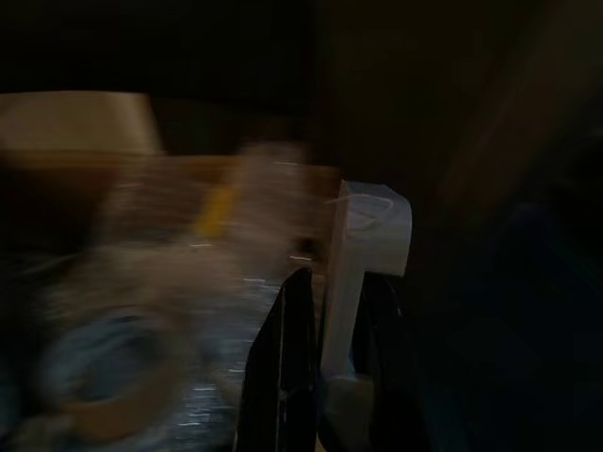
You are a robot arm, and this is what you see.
Prompt: Compute the depth of pixel (379, 378) in camera coordinates.
A: 58.2 cm
B: 28.7 cm
C: 14.1 cm
D: 7.0 cm
Response: D: 7.0 cm

Prompt: Check whether the distance from the camera to pixel (350, 268) exceeds 20 cm.
A: Yes
B: No
Response: B: No

Prompt: Depth of pixel (348, 217) from the viewer?
A: 33.2 cm
B: 7.6 cm
C: 15.9 cm
D: 69.4 cm
Response: B: 7.6 cm

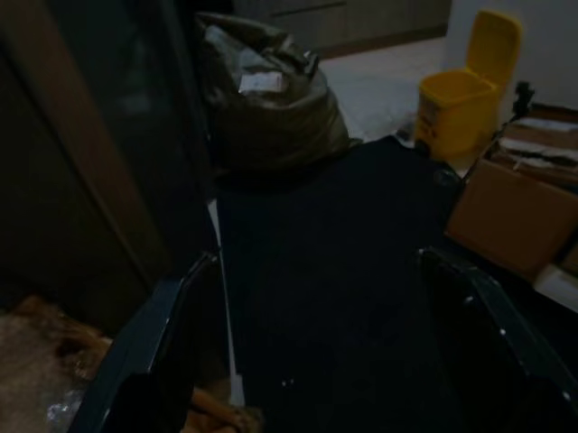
Prompt: Compute the depth of pixel (89, 400) in camera coordinates.
A: 30.4 cm
B: 6.4 cm
C: 13.9 cm
Response: B: 6.4 cm

Prompt: Check whether the distance from the camera to pixel (474, 231) exceeds 200 cm.
A: No
B: Yes
Response: A: No

Prompt: Depth of pixel (543, 365) from the viewer?
A: 15.7 cm
B: 10.2 cm
C: 24.1 cm
D: 6.6 cm
Response: D: 6.6 cm

